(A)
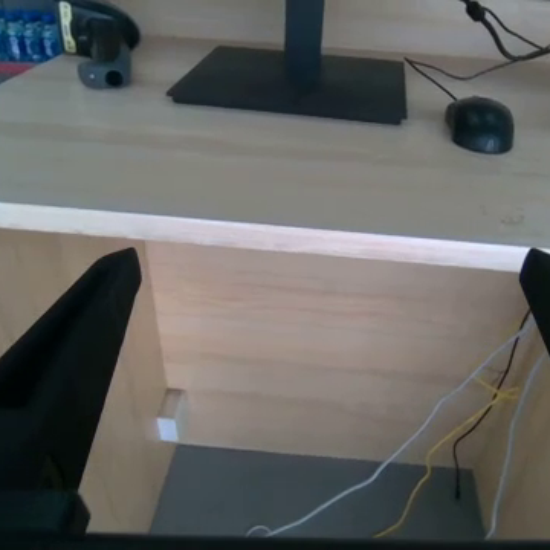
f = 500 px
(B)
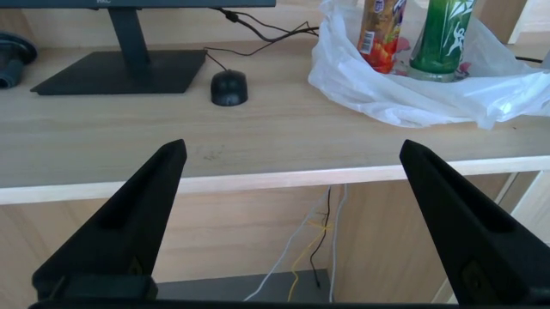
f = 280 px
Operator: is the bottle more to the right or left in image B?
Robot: right
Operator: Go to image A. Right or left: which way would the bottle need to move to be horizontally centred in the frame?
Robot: right
